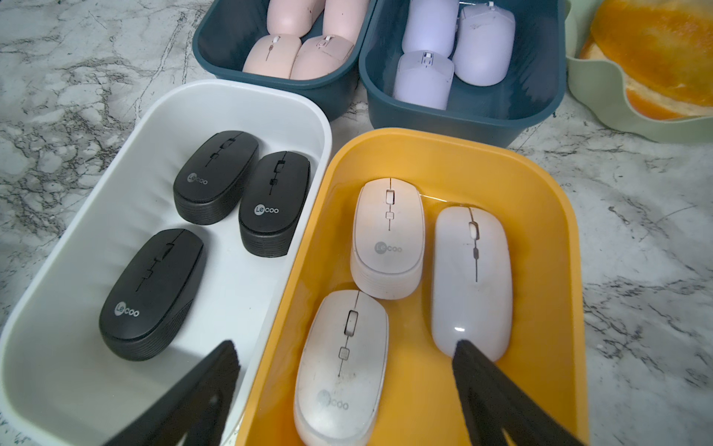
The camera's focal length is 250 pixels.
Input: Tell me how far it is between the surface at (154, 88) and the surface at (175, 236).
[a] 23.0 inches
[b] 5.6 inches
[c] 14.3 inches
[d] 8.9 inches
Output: d
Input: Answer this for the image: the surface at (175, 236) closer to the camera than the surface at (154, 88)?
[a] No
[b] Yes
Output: b
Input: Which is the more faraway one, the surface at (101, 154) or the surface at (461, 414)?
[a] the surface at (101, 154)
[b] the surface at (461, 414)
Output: a
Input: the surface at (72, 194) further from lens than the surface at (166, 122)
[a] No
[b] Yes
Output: b
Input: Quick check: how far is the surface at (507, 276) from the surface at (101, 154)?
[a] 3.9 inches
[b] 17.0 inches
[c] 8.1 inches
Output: b
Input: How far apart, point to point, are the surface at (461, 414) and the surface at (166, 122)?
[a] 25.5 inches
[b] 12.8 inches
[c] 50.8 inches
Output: b
